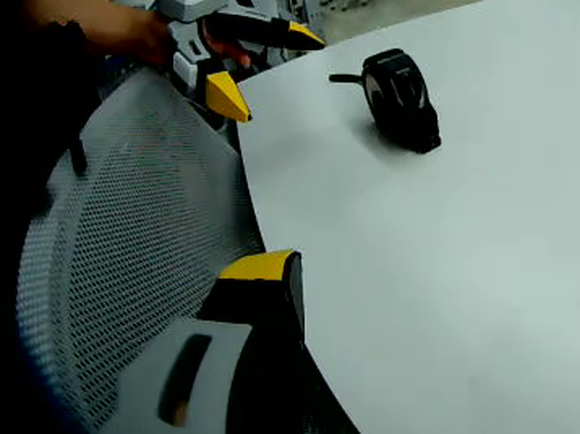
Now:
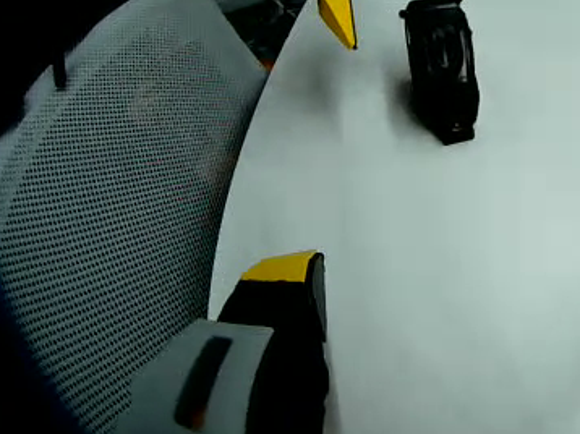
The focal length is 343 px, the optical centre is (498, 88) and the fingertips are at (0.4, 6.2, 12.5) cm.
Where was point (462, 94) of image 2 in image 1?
[424, 116]
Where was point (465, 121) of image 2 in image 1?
[434, 134]
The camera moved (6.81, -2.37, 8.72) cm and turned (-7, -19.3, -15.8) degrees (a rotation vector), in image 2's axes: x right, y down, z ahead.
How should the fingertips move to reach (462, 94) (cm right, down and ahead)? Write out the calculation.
In image 1: (424, 116)
Lens distortion: small
With the camera's turn undone = (424, 116) rotated by (7, 19.3, 15.8) degrees = (541, 69)
Parallax in x = 541 − 462 = 79 px
Pixels from centre = 541 − 498 = 43 px
Depth = (focal length × move right − pixels from centre × move ahead) / parallax = (343 × 6.81 − 43 × 8.72) / 79 = (2335.83 − 374.96) / 79 = 1960.87 / 79 = 24.8 cm
Right of the camera = (x − centre x) × depth / focal length = (462 − 498) × 24.8 / 343 = -2.6 cm
Down from the camera = (y − centre y) × depth / focal length = (94 − 88) × 24.8 / 343 = 0.4 cm
From the fingertips = (right, down, depth) − fingertips = (-2.6, 0.4, 24.8) − (0.4, 6.2, 12.5) = (-3.0, -5.8, 12.3) cm
Between the fingers? no
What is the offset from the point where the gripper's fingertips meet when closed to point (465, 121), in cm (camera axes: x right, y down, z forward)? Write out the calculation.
In image 1: (434, 134)
Lens distortion: small
With the camera's turn undone = (434, 134) rotated by (7, 19.3, 15.8) degrees = (545, 89)
Parallax in x = 545 − 465 = 80 px
Pixels from centre = 545 − 498 = 47 px
Depth = (focal length × move right − pixels from centre × move ahead) / parallax = (343 × 6.81 − 47 × 8.72) / 80 = (2335.83 − 409.84) / 80 = 1925.99 / 80 = 24.1 cm
Right of the camera = (x − centre x) × depth / focal length = (465 − 498) × 24.1 / 343 = -2.3 cm
Down from the camera = (y − centre y) × depth / focal length = (121 − 88) × 24.1 / 343 = 2.3 cm
From the fingertips = (right, down, depth) − fingertips = (-2.3, 2.3, 24.1) − (0.4, 6.2, 12.5) = (-2.7, -3.9, 11.6) cm
Between the fingers? no
